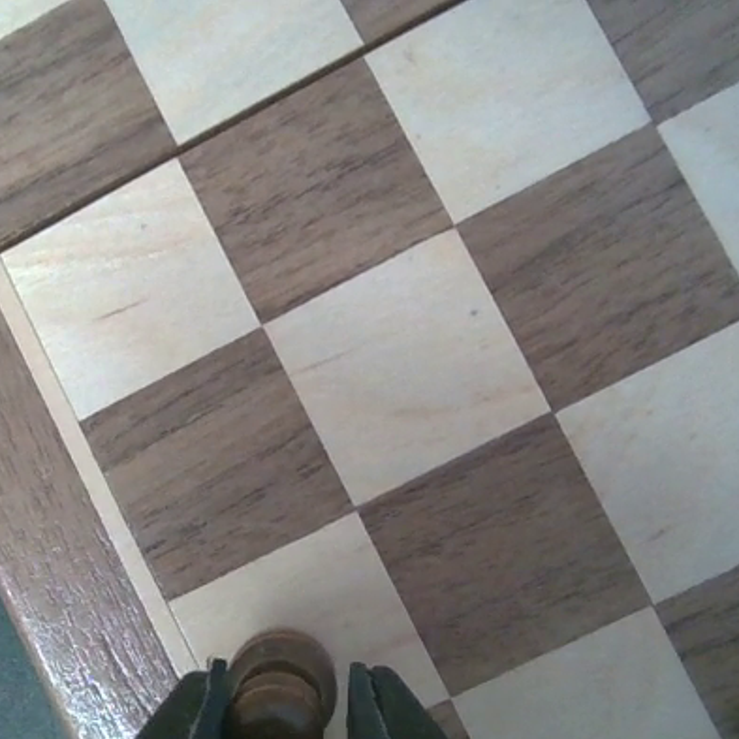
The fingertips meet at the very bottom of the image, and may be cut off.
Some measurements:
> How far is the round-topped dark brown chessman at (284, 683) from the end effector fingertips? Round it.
Around 0.01 m
